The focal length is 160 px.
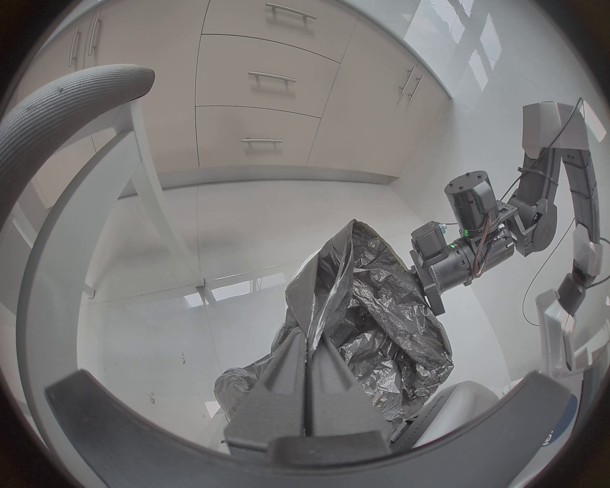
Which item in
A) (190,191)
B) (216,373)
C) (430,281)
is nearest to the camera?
(430,281)

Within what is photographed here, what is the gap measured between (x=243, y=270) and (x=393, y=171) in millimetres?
1111

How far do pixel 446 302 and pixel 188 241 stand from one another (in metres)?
1.107

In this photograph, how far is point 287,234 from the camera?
1.923 feet

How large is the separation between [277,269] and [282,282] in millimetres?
46

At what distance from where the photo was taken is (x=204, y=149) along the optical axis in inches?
18.47

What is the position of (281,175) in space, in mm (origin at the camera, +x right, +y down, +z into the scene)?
(-115, -338, 762)

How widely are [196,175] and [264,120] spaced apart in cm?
34.8

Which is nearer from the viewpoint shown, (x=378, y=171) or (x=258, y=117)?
(x=258, y=117)

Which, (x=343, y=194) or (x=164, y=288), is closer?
(x=164, y=288)

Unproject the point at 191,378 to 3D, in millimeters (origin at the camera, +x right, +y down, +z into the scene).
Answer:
(-256, 301, 256)

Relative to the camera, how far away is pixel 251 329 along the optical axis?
369 mm

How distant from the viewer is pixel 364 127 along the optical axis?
63.8 cm

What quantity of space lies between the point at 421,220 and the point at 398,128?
0.632m

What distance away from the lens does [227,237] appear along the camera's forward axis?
507 mm

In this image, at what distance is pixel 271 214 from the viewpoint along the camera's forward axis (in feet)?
2.044

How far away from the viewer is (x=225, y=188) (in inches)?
25.38

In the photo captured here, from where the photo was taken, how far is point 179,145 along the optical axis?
0.412m

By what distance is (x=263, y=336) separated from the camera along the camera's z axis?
368mm

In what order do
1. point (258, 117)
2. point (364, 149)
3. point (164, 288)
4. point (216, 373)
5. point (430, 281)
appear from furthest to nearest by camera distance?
point (364, 149) → point (258, 117) → point (164, 288) → point (216, 373) → point (430, 281)

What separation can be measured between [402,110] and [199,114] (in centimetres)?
89.2

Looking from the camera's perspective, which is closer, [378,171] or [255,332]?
[255,332]

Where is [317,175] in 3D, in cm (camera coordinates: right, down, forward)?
(6.5, -37.7, 84.6)
